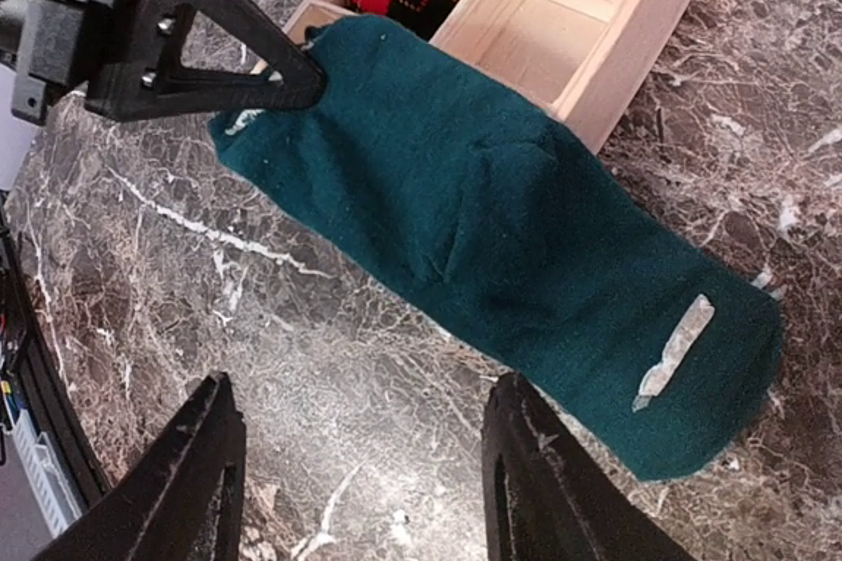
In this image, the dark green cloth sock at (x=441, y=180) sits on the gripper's right.
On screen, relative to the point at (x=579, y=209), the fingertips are lower.
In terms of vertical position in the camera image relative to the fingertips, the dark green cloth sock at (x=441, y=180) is further up.
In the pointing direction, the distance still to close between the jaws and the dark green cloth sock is 0.096 m.
